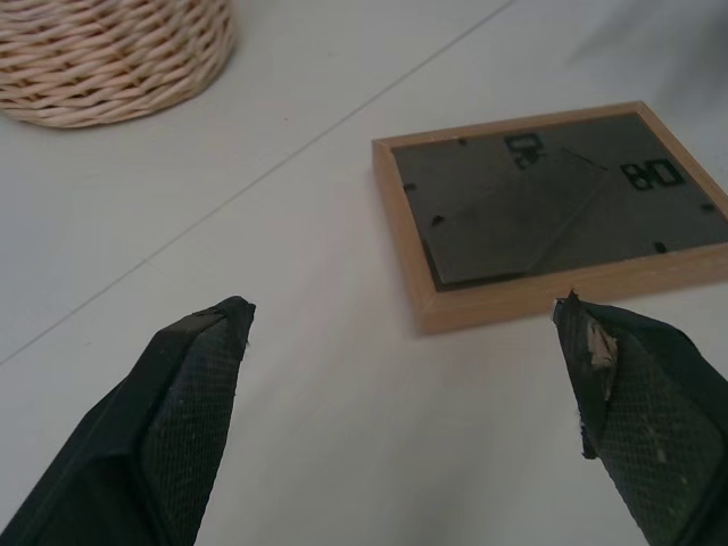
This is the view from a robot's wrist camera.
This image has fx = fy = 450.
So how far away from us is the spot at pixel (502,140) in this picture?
about 23.9 centimeters
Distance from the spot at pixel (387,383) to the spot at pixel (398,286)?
about 5.1 centimeters
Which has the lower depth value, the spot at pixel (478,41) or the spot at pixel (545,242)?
the spot at pixel (545,242)
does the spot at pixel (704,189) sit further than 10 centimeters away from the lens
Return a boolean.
true
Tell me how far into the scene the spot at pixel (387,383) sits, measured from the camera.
about 18.8 centimeters
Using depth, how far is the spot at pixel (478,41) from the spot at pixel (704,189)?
about 19.5 centimeters
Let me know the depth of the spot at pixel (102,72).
about 28.2 centimeters
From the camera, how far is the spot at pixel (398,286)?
about 22.0 centimeters
